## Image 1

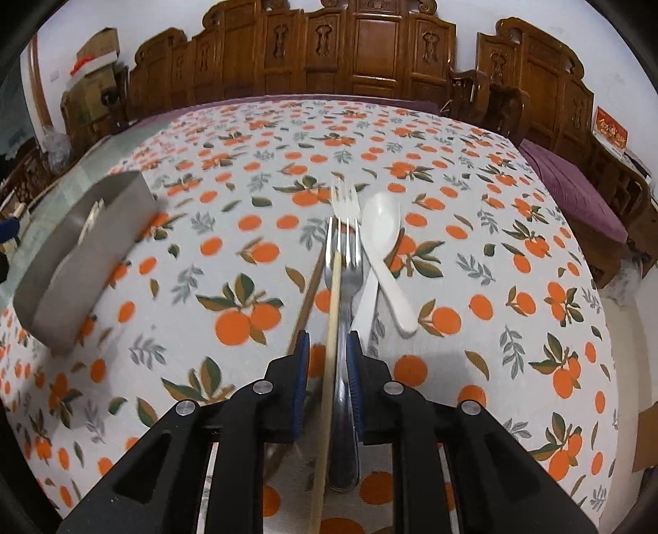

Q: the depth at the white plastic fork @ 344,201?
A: Roughly 22.6 cm from the viewpoint.
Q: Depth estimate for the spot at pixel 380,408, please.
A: The camera is 7.2 cm from the spot at pixel 380,408.
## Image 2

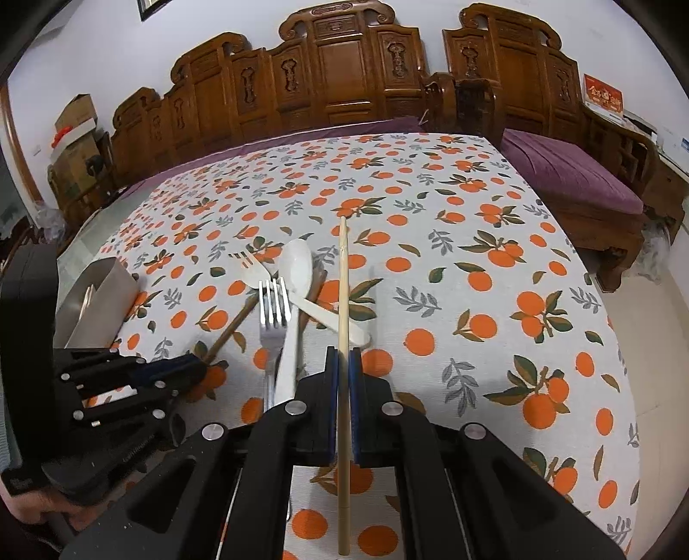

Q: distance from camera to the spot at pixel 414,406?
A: About 14.4 cm.
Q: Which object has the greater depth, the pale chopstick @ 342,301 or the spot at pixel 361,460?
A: The pale chopstick @ 342,301 is the more distant one.
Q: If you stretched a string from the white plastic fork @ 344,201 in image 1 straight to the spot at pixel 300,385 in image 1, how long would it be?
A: It comes to 18.1 cm.
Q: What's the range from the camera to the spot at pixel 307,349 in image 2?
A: 18.4 cm from the camera.
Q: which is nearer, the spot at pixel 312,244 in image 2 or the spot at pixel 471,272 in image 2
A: The spot at pixel 471,272 in image 2 is nearer.
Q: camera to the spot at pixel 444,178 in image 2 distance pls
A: Looks like 32.2 cm.
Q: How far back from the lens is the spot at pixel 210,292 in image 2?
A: The spot at pixel 210,292 in image 2 sits about 24.1 cm away.
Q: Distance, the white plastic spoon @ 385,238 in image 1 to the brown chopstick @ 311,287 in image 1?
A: It's about 6.8 cm.
